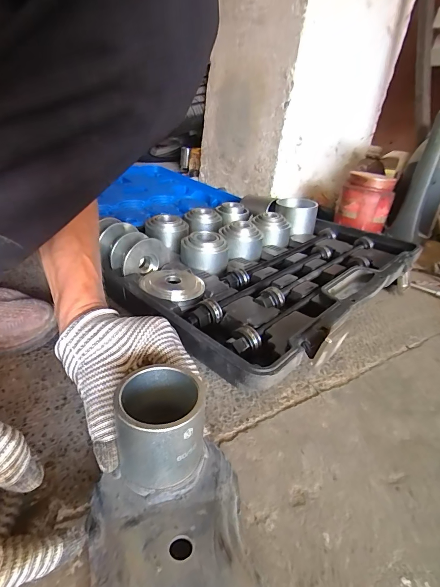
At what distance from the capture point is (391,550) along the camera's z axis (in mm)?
227

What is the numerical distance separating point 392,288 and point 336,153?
0.57 metres

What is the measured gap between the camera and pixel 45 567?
0.18 m

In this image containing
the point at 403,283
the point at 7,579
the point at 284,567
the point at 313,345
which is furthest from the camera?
the point at 403,283

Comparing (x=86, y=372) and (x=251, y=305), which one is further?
(x=251, y=305)

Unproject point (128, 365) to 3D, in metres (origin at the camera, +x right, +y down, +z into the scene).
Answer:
(-0.075, 0.059, 0.271)

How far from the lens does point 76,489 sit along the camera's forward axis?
240 millimetres

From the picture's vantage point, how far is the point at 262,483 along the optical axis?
0.851 ft

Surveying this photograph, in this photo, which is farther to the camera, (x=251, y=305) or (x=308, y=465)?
(x=251, y=305)

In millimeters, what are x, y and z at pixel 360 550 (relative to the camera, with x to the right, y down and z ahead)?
(95, 174, 225)

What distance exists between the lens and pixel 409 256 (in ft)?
1.85

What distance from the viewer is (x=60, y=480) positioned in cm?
24.6

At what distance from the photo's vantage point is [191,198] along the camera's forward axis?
0.92 m

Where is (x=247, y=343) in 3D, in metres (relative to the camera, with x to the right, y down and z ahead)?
(0.029, 0.053, 0.352)

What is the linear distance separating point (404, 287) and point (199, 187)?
24.06 inches

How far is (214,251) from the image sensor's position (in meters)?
0.52

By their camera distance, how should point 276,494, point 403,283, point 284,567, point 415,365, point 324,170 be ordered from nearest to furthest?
point 284,567 < point 276,494 < point 415,365 < point 403,283 < point 324,170

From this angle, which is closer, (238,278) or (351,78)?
(238,278)

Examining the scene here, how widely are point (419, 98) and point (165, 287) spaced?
2.777 ft

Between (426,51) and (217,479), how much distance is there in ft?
3.38

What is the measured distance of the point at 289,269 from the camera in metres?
0.53

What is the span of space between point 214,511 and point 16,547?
0.11 metres

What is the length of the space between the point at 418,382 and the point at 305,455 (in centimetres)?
19.1
